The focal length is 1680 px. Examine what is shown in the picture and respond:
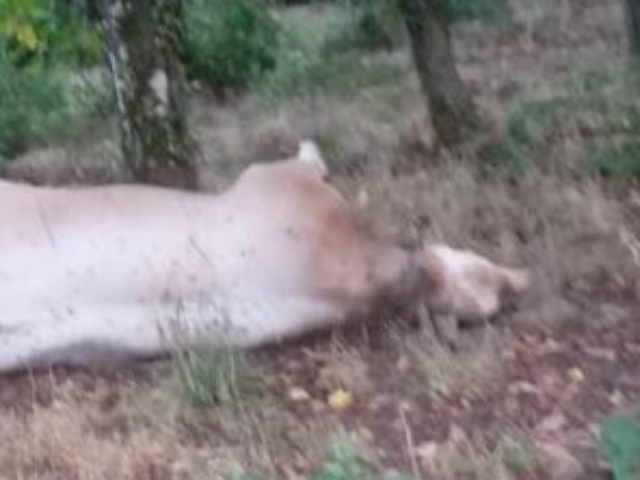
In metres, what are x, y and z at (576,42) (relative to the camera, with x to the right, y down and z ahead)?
(2.46, -1.92, 16.47)

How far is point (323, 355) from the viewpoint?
7161 mm

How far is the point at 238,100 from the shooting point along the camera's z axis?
14.6 m

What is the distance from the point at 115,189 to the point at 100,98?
6187 millimetres

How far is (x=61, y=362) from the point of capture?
734 cm

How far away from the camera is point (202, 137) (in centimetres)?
1256

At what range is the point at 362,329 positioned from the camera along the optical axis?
7406 millimetres

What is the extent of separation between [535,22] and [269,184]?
11.0 metres

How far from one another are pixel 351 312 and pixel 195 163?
215 centimetres

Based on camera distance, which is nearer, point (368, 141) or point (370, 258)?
point (370, 258)

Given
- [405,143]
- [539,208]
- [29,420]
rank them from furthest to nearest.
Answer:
[405,143] → [539,208] → [29,420]

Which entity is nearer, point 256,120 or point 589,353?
point 589,353

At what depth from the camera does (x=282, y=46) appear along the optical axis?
1683 centimetres

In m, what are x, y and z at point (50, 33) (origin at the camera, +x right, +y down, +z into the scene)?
(-1.91, -1.47, 11.75)

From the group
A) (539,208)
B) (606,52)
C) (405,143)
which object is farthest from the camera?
(606,52)

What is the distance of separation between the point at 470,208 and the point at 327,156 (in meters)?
2.34

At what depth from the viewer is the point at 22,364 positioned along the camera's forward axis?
7.39 metres

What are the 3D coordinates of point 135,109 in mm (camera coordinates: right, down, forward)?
(-993, -704, 8966)

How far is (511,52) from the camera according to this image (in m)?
16.1

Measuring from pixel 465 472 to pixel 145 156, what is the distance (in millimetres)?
3966

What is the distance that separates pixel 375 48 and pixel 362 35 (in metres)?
0.32

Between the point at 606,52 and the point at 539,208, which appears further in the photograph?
the point at 606,52

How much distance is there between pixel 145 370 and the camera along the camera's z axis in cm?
721
